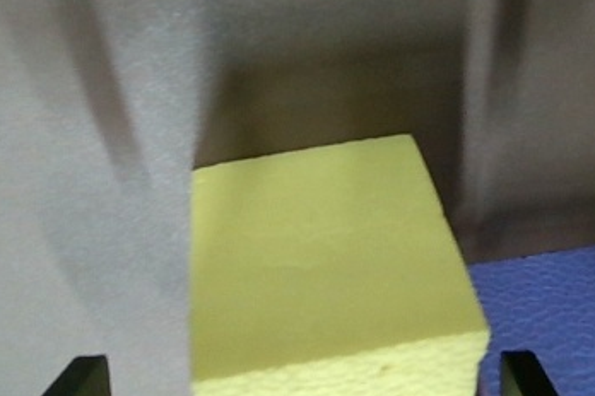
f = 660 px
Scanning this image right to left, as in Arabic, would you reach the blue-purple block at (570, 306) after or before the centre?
Before.
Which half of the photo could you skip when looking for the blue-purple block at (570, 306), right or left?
Left.
